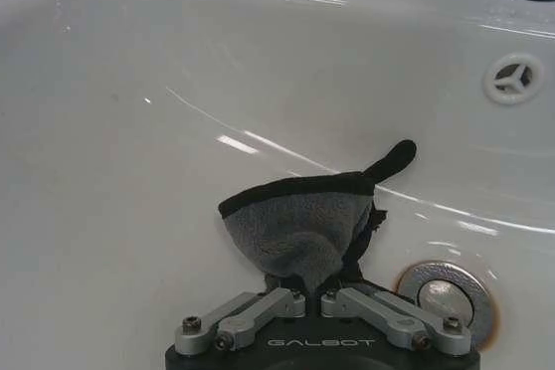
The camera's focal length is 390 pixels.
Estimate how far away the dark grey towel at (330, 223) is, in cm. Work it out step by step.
Real span: about 5.2 cm
Edge pixels: (316, 176), (347, 274)
Apparent span = sqrt((347 - 316)^2 + (274 - 176)^2) = 103 px
Distance from the camera = focal length * real span / apparent span = 390 * 5.2 / 103 = 19.7 cm
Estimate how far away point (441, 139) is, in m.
0.234
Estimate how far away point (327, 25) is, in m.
0.223
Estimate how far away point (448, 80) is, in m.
0.215
